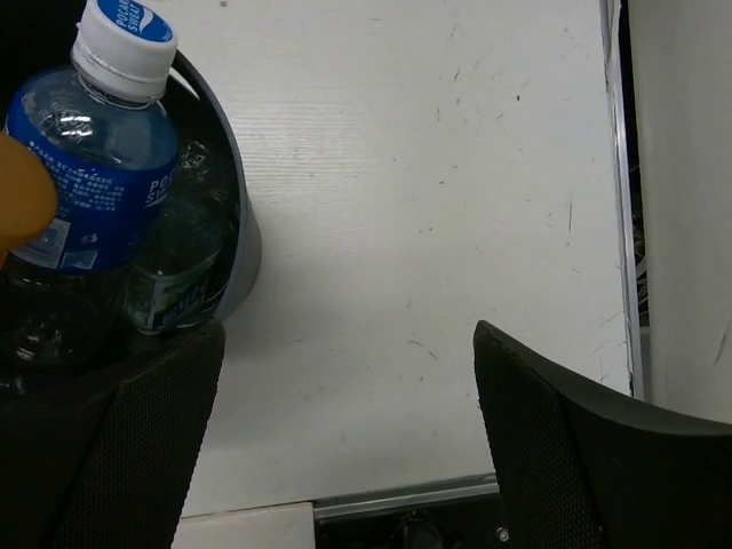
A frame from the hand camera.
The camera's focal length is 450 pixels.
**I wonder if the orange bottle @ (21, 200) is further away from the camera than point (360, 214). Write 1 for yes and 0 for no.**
0

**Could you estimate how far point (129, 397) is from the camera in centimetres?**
about 9.0 cm

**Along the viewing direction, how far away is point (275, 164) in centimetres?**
about 42.8 cm

